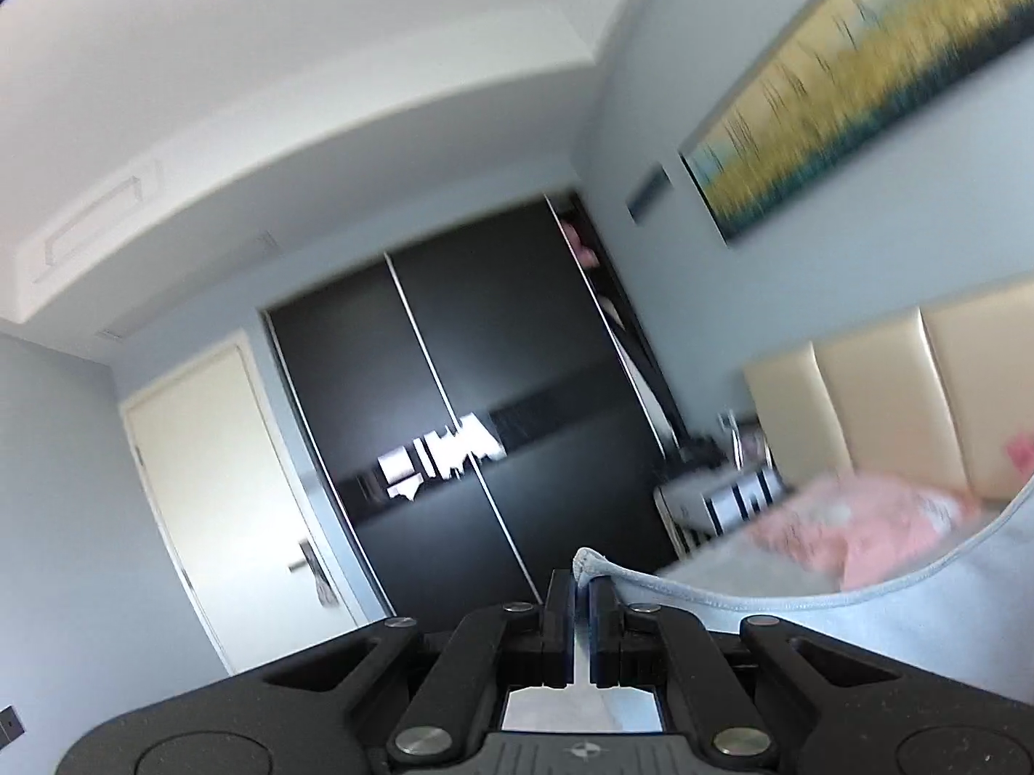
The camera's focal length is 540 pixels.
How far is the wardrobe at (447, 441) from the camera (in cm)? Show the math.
Real size ≈ 161.2 cm
Edge pixels: (331, 490), (624, 368)
Size in pixels = √((624 - 331)² + (490 - 368)²) = 317 px
Depth = focal length · real size / size in pixels = 540 · 161.2 / 317 = 274.6 cm
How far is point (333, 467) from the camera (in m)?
2.463
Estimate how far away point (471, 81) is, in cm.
169.3
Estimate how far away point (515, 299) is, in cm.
267.8
